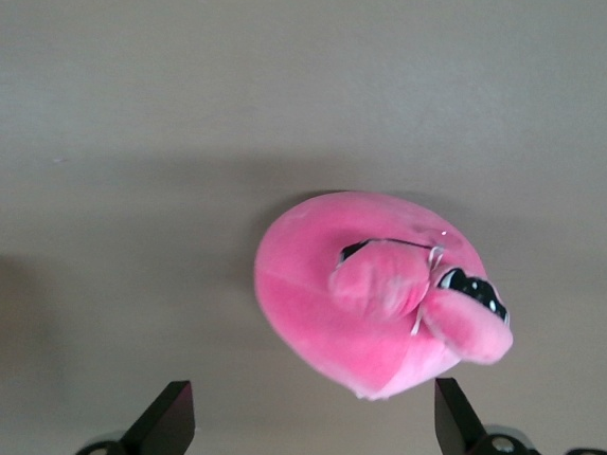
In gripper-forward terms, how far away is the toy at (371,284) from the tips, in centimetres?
About 6.1 centimetres.
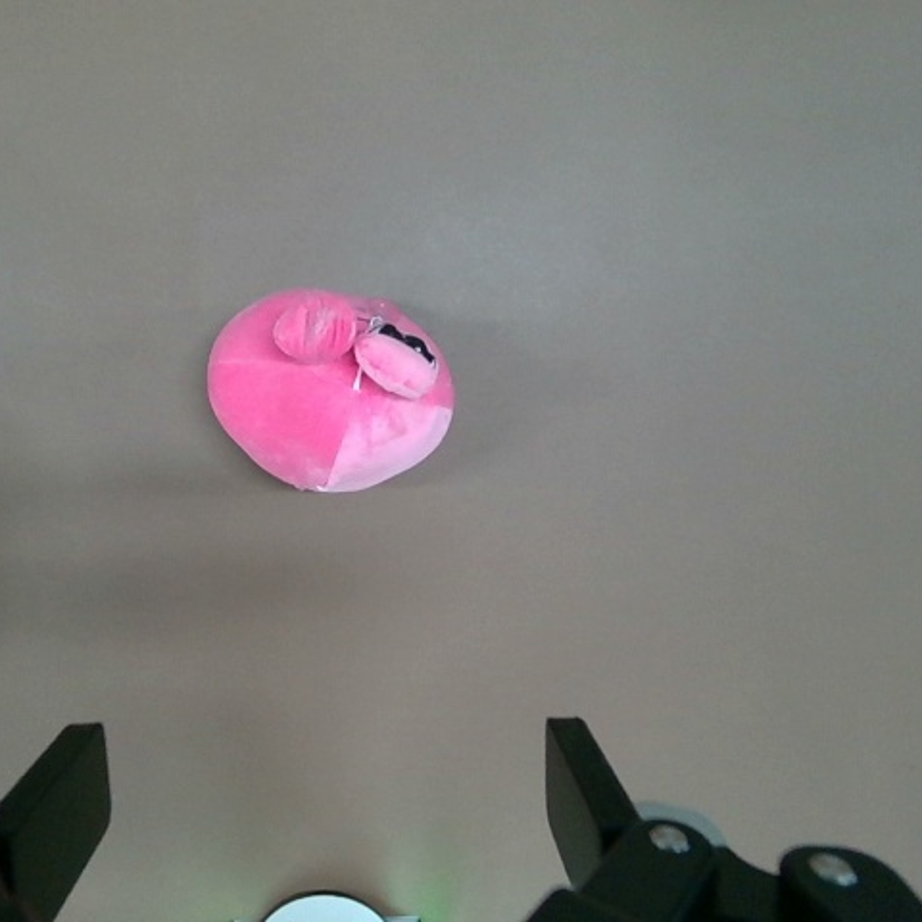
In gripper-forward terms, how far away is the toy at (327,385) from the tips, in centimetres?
About 34.2 centimetres.
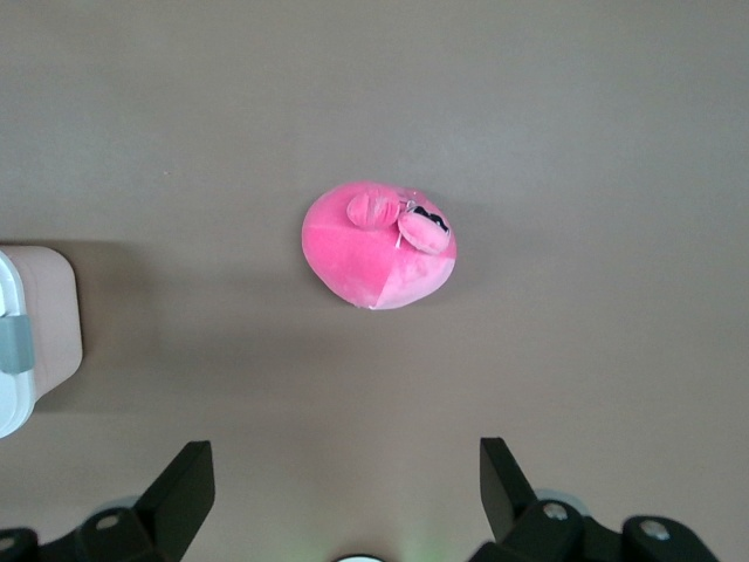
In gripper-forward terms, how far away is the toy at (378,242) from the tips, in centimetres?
About 31.9 centimetres.
